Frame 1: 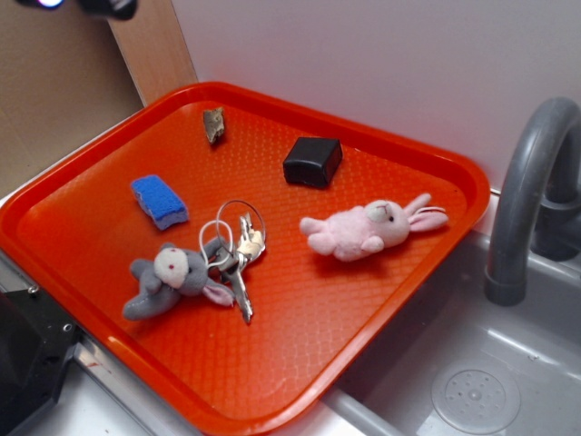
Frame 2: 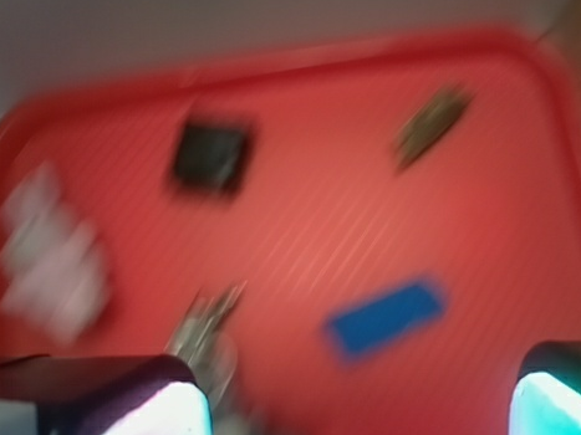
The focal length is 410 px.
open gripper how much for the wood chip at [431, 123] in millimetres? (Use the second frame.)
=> 23 mm
